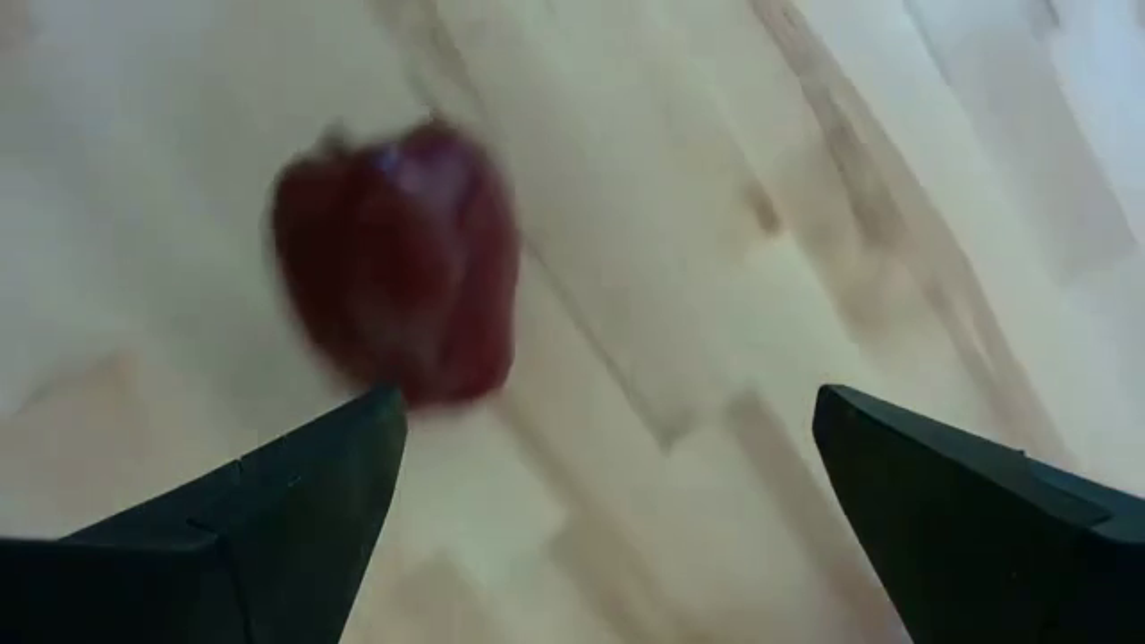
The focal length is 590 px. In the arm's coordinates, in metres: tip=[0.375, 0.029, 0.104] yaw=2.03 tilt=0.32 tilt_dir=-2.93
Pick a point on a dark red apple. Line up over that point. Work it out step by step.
Dark red apple: pixel (390, 215)
Where the gripper would land: (571, 357)
Offset right in the image ≈ -0.052 m
Offset up in the image ≈ 0.042 m
Image right, in the arm's axes = (cos(yaw), sin(yaw)) = (cos(2.03), sin(2.03)) = (-0.443, 0.896)
Image up, in the arm's axes = (-sin(yaw), cos(yaw)) = (-0.896, -0.443)
Move = offset right × image right + offset up × image up = -0.052 × (-0.443, 0.896) + 0.042 × (-0.896, -0.443) = (-0.015, -0.065) m
New position = tip + move = (0.375, 0.029) + (-0.015, -0.065) = (0.360, -0.036) m
Length of the move = √((-0.015)² + (-0.065)²) = 0.067 m
Lined up before the move (within 0.02 m)? 0.067 ≥ 0.02, so no
